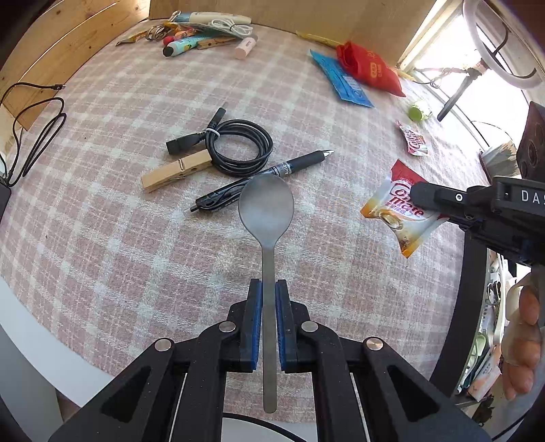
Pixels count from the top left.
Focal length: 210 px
How far is point [196, 149] away from point [149, 90]? (in cm) Answer in JSON.

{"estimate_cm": 11.8}

What distance is point [149, 90] from the camera at? (in cm) Answer in JSON.

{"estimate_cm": 17.1}

Range to point [219, 149]? (in cm) Answer in JSON.

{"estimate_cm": 16.8}

what is distance of point [294, 87] to the camera
(in cm) Answer in JSON.

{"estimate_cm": 21.2}

Would point [196, 149] be more than 9 cm from the camera in this shot? Answer in JSON.

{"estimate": true}

Compute the depth of point [410, 290] in camera coordinates. (in cm) Answer in JSON.

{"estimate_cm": 17.5}

Depth of point [269, 181] from the viewer? (in cm) Answer in JSON.

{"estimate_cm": 13.0}

Is point [245, 79] out past 30 cm from the camera? Answer in JSON.

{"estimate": false}

